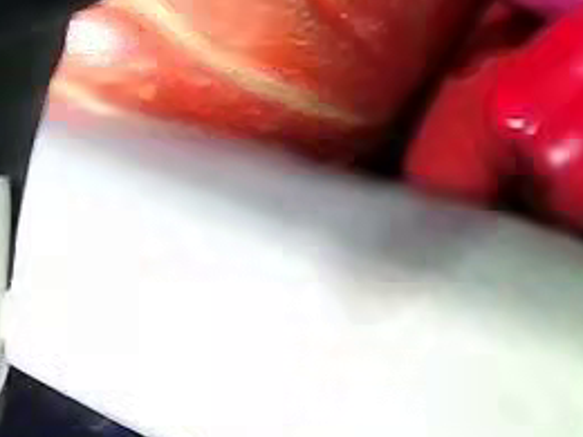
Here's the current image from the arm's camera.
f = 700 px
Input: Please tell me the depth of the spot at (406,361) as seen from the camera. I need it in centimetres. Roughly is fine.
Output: roughly 15 cm
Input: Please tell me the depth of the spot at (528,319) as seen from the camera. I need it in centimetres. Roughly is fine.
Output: roughly 15 cm
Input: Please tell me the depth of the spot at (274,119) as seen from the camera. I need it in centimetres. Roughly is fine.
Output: roughly 24 cm
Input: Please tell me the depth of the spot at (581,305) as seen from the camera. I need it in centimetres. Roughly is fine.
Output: roughly 15 cm
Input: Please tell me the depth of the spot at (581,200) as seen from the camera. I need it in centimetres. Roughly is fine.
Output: roughly 22 cm
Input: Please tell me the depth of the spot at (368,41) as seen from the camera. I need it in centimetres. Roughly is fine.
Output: roughly 23 cm
